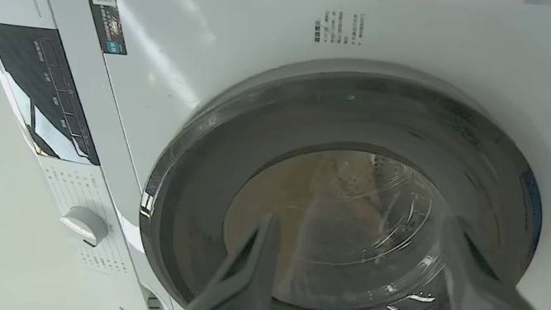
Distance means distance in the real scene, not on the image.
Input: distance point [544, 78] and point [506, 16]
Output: 8.0 centimeters
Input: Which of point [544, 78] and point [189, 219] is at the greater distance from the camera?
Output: Point [189, 219]
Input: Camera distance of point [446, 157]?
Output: 40.3 centimeters
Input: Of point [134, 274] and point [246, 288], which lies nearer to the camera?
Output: Point [246, 288]
